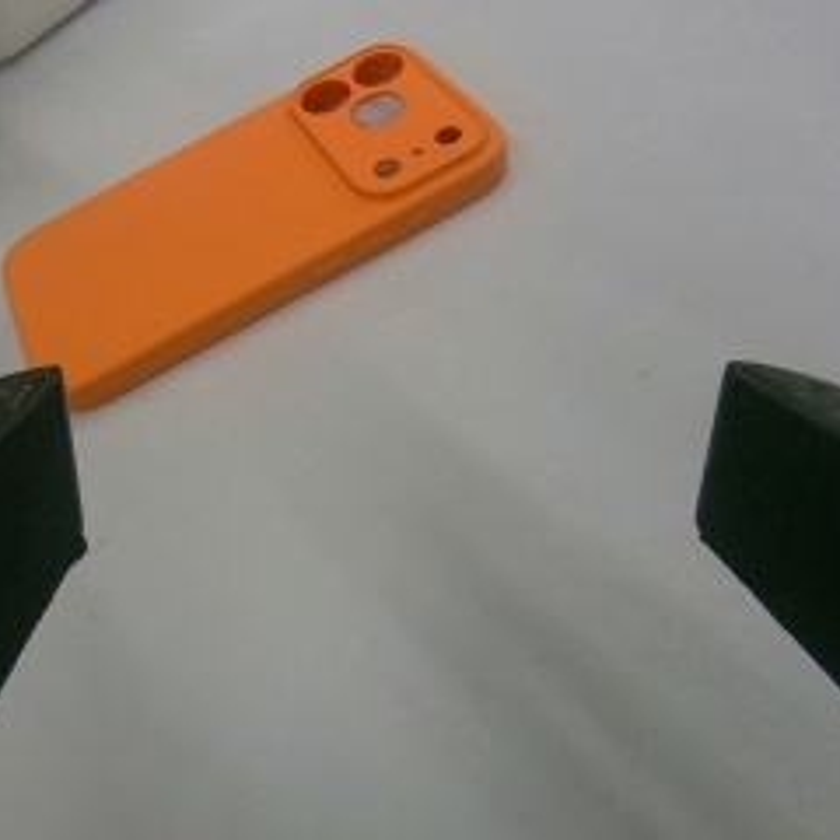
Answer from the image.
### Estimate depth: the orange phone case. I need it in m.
0.226 meters

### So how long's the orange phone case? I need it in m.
0.151 meters

